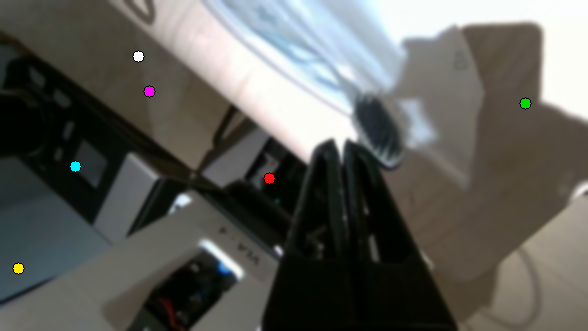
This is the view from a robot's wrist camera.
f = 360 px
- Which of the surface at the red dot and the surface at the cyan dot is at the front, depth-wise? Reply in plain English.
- It looks like the surface at the cyan dot is nearer.
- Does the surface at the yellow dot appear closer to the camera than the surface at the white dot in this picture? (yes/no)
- yes
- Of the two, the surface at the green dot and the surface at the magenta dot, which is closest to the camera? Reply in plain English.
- The surface at the green dot, by the look of it.
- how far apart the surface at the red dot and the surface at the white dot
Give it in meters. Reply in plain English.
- Estimated: 0.779 meters.
